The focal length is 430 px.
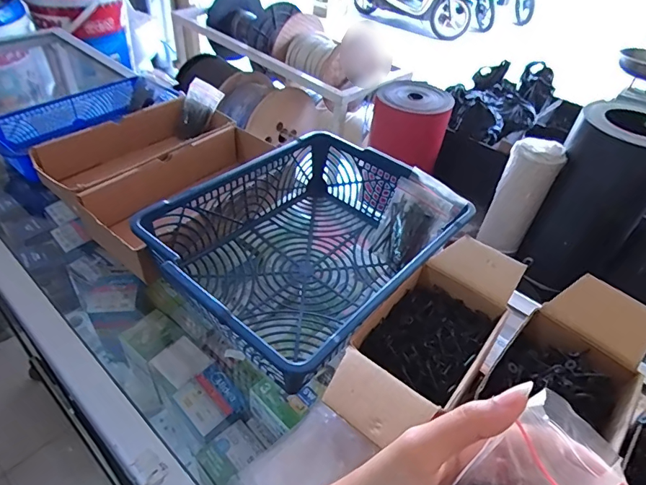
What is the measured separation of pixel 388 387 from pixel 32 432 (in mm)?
1884

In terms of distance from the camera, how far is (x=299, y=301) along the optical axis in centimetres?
45.9

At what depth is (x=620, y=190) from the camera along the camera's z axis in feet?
3.485

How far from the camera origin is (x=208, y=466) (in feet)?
1.479

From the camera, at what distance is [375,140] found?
5.053 feet

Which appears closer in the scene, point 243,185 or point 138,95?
point 243,185

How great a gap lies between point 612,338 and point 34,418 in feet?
6.418

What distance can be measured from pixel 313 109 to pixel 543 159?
3.126 ft

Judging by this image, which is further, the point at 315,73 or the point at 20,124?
the point at 315,73

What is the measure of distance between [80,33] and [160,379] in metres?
1.273

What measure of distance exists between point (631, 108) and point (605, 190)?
0.227 m

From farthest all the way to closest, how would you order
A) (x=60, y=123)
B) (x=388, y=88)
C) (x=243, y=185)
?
(x=388, y=88)
(x=60, y=123)
(x=243, y=185)

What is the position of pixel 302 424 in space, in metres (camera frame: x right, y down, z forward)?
(-0.016, 0.140, 0.333)

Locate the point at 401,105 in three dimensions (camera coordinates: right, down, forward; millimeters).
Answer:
(252, -443, 1417)

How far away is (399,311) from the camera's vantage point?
388 millimetres

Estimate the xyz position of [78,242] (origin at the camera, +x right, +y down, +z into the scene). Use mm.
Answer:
(-391, 1, 674)

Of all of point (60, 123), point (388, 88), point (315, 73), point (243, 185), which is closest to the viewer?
point (243, 185)

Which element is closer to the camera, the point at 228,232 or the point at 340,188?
the point at 228,232

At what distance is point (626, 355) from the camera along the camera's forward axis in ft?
1.122

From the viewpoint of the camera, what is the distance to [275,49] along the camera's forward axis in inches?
63.68

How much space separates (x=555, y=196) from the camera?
114.6 cm

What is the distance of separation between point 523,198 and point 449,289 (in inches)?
34.41

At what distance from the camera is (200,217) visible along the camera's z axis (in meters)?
0.471
